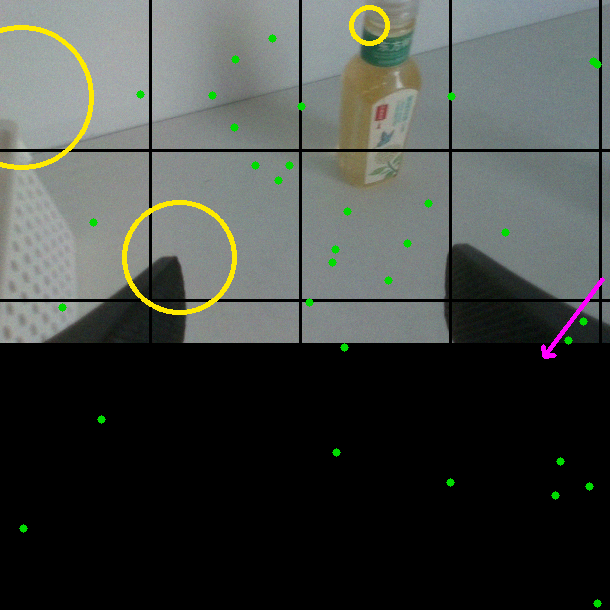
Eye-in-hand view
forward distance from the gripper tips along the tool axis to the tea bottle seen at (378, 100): 245 mm
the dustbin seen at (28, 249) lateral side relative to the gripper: left
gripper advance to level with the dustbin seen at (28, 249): 156 mm
